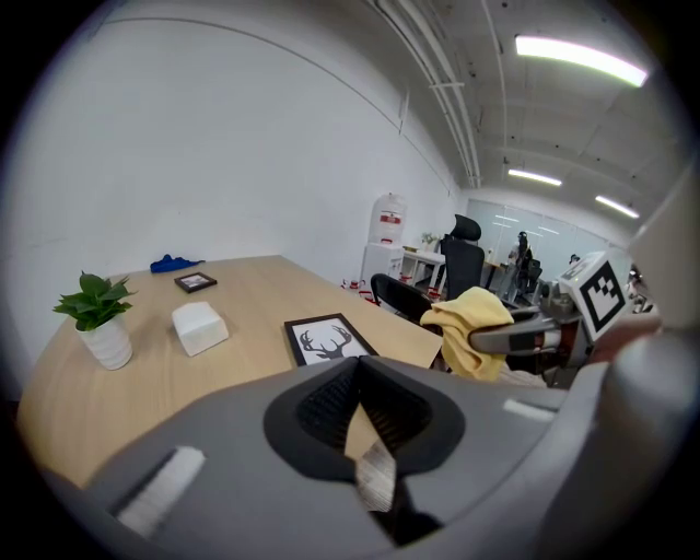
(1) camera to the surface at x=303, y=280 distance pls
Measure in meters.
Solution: 0.657m
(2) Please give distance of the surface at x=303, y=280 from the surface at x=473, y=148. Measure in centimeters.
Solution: 353.9cm
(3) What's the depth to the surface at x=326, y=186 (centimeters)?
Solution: 109.3cm
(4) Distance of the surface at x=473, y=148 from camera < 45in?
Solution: nope
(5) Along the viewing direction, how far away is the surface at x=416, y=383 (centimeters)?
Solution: 6.7cm
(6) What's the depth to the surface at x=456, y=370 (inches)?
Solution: 7.2in
